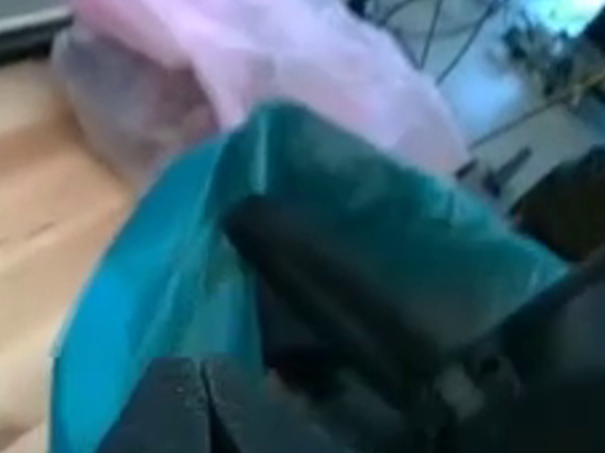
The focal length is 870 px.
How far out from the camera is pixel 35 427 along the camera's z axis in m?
0.439

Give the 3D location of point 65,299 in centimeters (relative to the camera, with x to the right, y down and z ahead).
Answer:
(-14.4, 4.4, 50.9)

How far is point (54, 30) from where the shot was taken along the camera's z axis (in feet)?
2.162

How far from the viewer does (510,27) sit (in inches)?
148.69

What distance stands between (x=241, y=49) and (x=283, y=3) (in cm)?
6.3

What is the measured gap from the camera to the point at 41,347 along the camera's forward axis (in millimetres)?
475

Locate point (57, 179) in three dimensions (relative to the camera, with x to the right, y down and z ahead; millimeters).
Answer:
(-167, -32, 571)

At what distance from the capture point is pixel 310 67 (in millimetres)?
613

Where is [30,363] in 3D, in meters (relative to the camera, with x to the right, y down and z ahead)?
(-0.151, 0.077, 0.462)

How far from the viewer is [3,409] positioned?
0.434 metres

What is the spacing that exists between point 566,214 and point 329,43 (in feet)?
0.715

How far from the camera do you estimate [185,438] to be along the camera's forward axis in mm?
79

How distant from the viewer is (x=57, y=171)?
1.888 ft

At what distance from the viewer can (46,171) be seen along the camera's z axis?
22.42 inches
